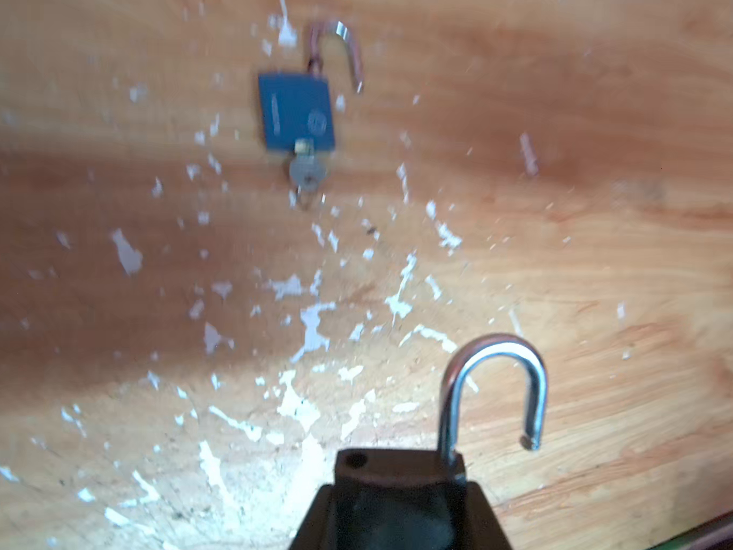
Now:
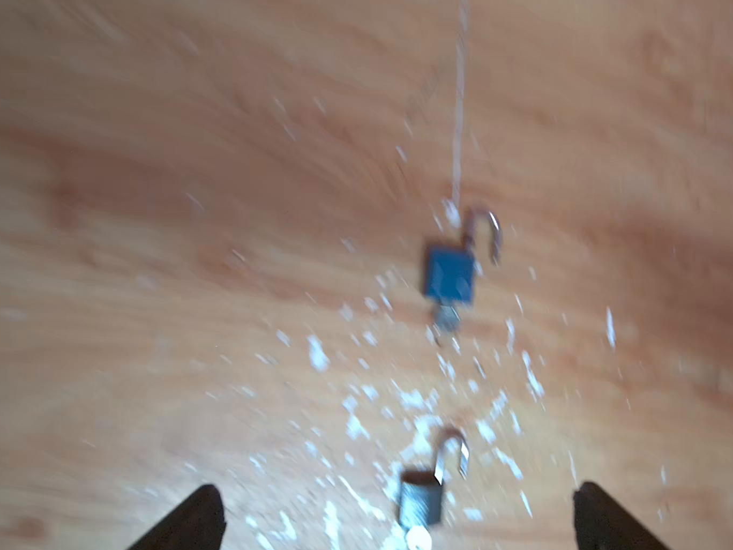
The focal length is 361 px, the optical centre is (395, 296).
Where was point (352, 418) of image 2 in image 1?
[207, 329]
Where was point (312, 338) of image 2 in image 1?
[112, 233]
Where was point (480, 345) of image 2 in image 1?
[366, 201]
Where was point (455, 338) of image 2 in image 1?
[325, 198]
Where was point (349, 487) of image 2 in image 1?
[226, 416]
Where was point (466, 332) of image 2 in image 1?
[342, 188]
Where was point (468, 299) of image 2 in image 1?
[330, 143]
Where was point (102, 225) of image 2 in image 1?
out of view
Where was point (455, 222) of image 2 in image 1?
[288, 43]
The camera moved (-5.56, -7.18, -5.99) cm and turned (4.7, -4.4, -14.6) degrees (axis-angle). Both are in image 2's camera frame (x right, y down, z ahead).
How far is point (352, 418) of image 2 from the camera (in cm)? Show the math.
Match in image 1: (207, 329)
Lens distortion: small
With the camera's turn undone = (207, 329) rotated by (-4.7, 4.4, 14.6) degrees = (234, 313)
Parallax in x = 234 - 352 = -118 px
Pixels from centre = 234 - 395 = -161 px
Depth = (focal length · move right - pixels from centre · move ahead) / parallax = (361 · (-5.56) - (-161) · (-5.99)) / (-118) = (-2007.16 - 964.39) / (-118) = -2971.55 / (-118) = 25.2 cm
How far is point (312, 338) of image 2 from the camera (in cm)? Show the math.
Match in image 1: (112, 233)
Lens distortion: small
With the camera's turn undone = (112, 233) rotated by (-4.7, 4.4, 14.6) degrees = (178, 204)
Parallax in x = 178 - 312 = -134 px
Pixels from centre = 178 - 395 = -217 px
Depth = (focal length · move right - pixels from centre · move ahead) / parallax = (361 · (-5.56) - (-217) · (-5.99)) / (-134) = (-2007.16 - 1299.83) / (-134) = -3306.99 / (-134) = 24.7 cm
